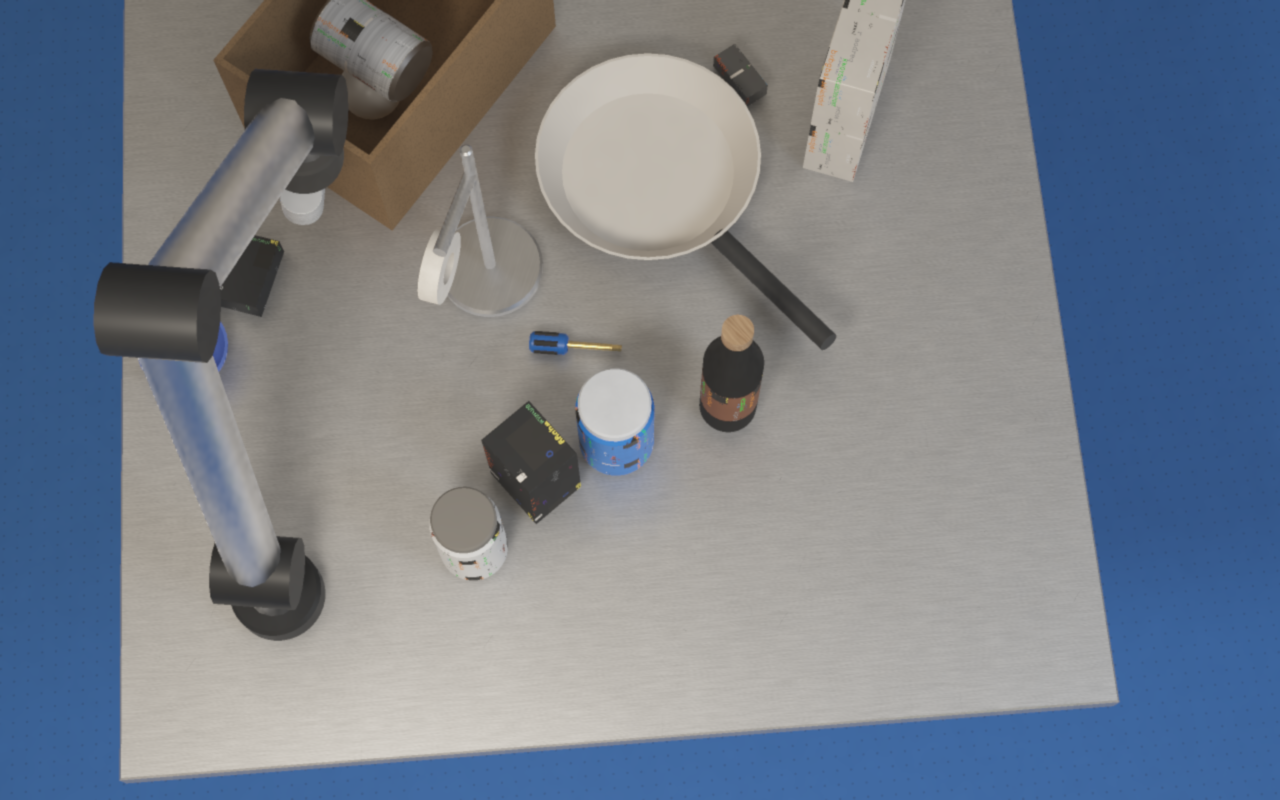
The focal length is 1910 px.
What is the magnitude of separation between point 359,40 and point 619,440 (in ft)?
1.648

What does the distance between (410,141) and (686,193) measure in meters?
0.308

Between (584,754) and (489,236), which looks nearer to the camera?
(489,236)

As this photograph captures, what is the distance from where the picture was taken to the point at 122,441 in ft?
6.505

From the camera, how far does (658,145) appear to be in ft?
6.817

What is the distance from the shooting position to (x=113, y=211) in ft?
9.759

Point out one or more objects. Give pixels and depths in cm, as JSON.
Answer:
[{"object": "box", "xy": [851, 85], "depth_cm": 187.0}]

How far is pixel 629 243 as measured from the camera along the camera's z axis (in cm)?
204.3

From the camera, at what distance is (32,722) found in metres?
2.734

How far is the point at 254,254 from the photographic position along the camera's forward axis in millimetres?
2012

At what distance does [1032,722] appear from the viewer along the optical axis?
2.729 metres

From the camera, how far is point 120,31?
120.85 inches

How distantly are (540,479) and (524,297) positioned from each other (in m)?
0.255

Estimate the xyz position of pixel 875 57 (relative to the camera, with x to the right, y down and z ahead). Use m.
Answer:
(0.232, -0.337, 1.879)

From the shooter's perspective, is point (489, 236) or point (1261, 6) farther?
point (1261, 6)

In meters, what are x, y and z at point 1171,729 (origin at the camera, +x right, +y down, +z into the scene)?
(0.758, 0.470, 2.725)

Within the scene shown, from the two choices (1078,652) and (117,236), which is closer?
(1078,652)

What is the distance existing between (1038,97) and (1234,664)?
0.931 m
